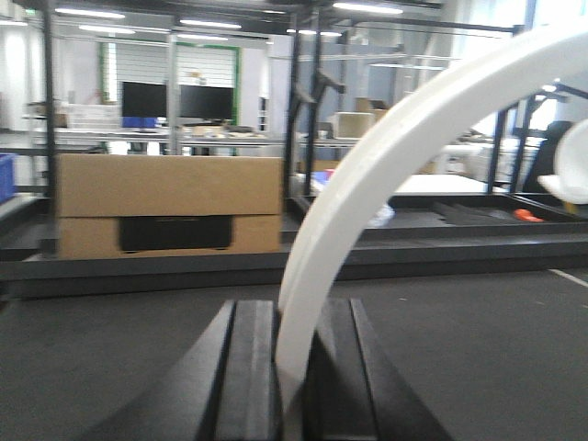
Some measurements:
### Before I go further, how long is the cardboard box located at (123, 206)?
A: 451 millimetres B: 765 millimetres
A

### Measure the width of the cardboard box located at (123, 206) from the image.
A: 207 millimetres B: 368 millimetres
A

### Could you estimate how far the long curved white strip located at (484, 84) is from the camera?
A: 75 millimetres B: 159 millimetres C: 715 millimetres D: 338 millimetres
A

